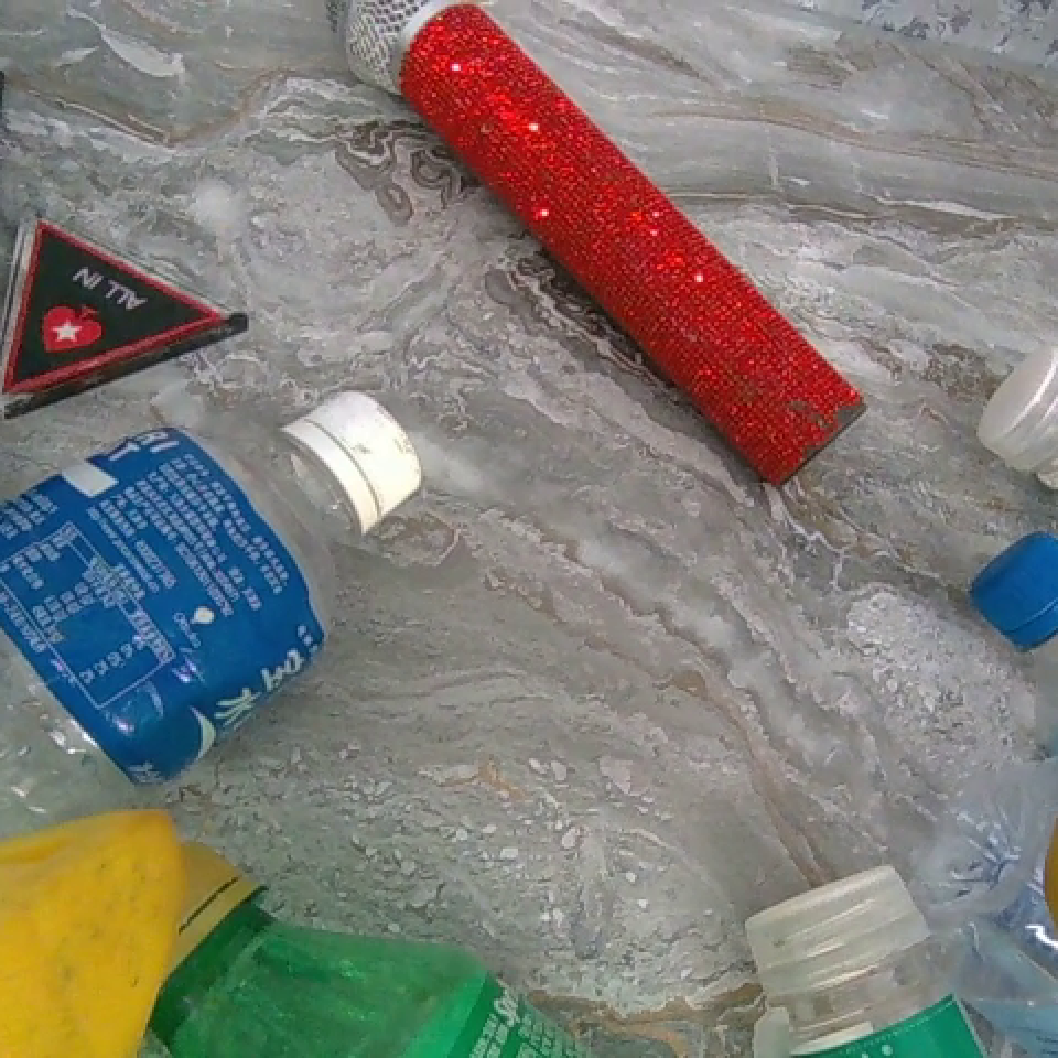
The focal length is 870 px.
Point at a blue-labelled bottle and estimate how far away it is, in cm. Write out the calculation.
Location: (126, 596)
Edge pixels: (56, 474), (198, 758)
Span in the image = sqrt((198 - 56)^2 + (758 - 474)^2) = 318 px
True span: about 6.2 cm
Depth = focal length * true span / span in the image = 870 * 6.2 / 318 = 17.0 cm
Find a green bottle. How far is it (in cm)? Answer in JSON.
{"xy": [325, 992], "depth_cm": 15.2}
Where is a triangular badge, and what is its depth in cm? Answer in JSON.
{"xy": [91, 322], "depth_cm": 23.6}
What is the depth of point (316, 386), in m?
0.25
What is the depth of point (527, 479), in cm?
25.9
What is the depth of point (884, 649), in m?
0.27
